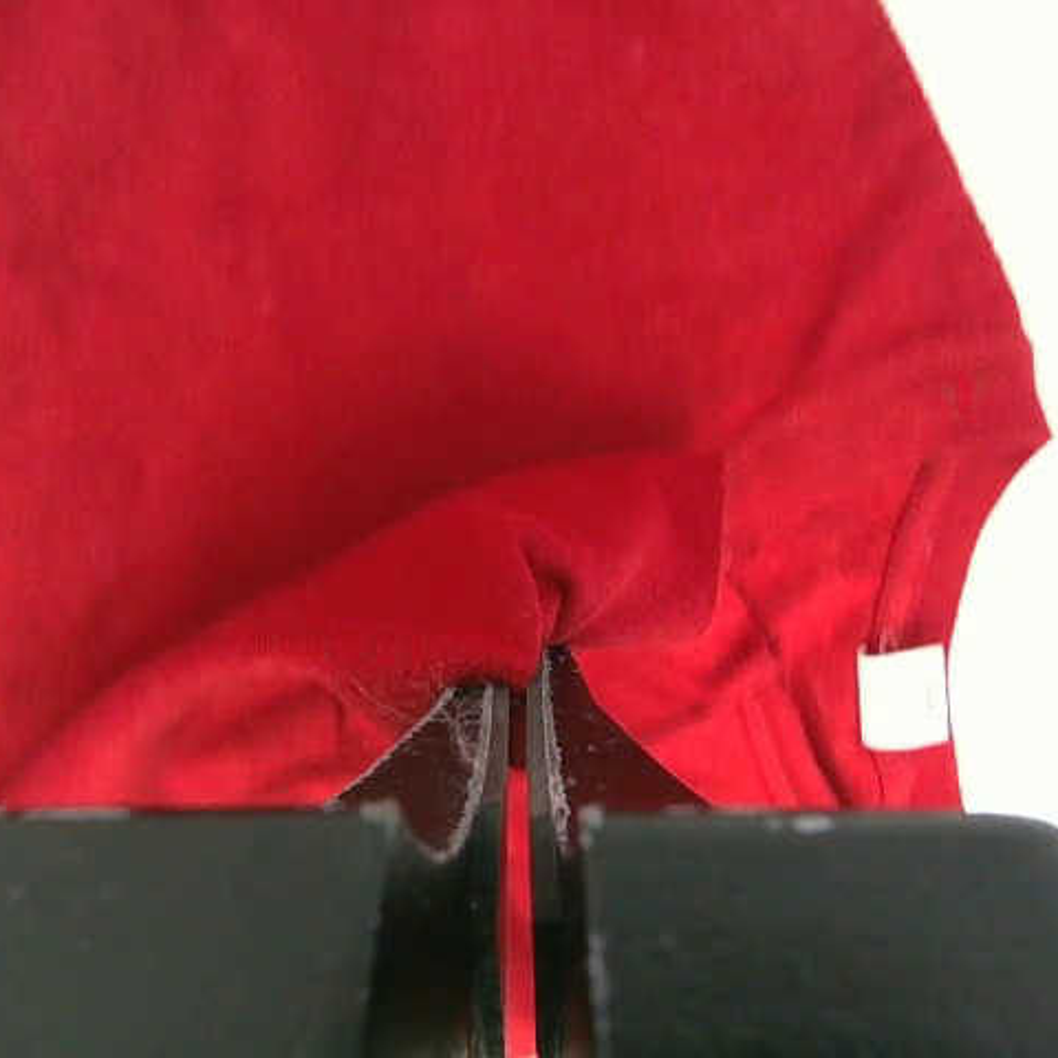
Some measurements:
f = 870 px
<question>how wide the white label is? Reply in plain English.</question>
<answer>Side to side, the width of the white label is about 22 mm.</answer>
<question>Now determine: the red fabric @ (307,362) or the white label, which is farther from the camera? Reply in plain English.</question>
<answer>When the red fabric @ (307,362) and the white label are compared by camera distance, the farther is the white label.</answer>
